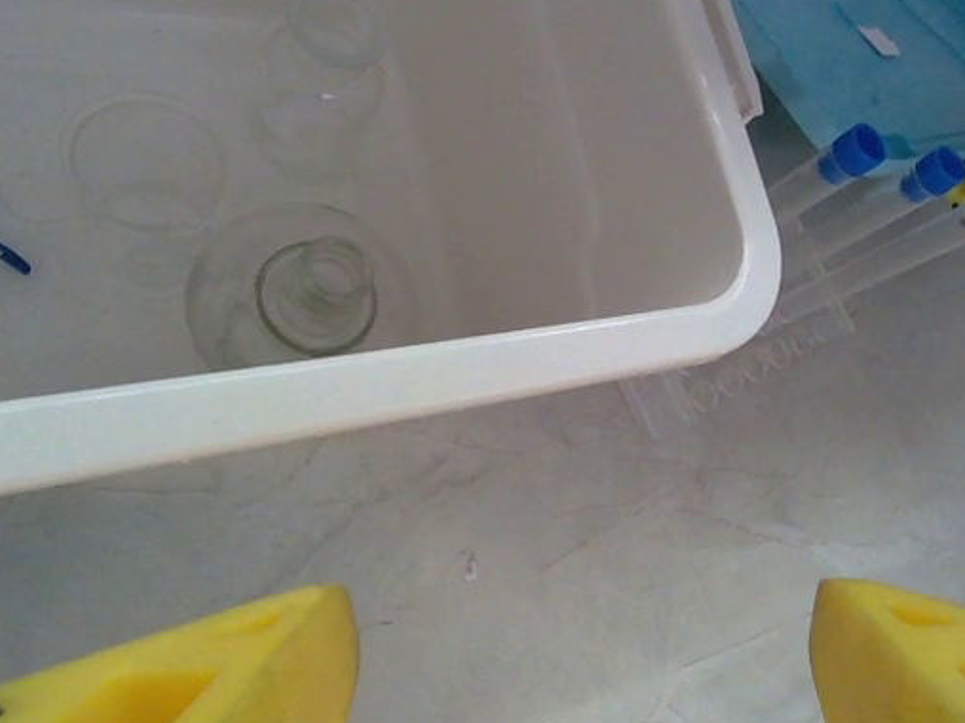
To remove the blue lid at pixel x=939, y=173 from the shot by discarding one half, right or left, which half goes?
right
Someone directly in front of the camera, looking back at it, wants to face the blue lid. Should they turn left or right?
left
